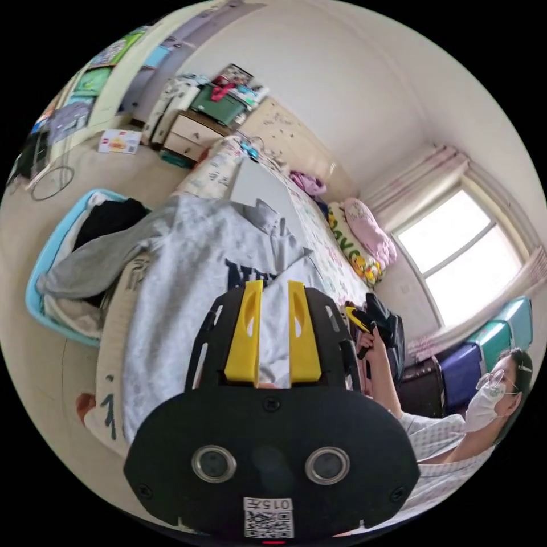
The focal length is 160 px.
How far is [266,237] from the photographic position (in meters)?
0.561

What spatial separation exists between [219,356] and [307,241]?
89.6 centimetres

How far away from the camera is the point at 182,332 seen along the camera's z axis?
21.6cm

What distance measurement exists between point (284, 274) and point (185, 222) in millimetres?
311

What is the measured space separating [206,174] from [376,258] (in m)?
1.571

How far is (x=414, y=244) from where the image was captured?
1.691m

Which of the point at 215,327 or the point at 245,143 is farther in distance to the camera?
the point at 245,143

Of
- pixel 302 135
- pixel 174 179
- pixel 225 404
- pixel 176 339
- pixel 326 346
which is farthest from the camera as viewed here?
pixel 302 135

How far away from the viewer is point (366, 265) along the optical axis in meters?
1.407

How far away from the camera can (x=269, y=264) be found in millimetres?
482

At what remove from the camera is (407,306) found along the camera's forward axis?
145.0cm

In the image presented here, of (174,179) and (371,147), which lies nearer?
(174,179)

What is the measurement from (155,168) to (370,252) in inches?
86.24

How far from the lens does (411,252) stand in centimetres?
170.7

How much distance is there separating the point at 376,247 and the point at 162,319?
5.335 ft

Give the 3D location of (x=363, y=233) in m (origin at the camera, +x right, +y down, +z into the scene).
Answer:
(0.882, -0.461, 1.461)

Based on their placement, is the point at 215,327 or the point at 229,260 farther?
the point at 229,260

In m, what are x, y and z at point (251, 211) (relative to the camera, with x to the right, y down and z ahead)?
(-0.089, -0.233, 0.521)

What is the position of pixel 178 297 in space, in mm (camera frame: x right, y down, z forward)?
(-170, 32, 241)

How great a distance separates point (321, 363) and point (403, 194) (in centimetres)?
261.3

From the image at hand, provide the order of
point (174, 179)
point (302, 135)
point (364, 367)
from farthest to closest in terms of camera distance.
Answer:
point (302, 135) > point (174, 179) > point (364, 367)

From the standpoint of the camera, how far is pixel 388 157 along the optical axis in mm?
1657

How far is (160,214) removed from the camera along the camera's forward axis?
0.324 meters
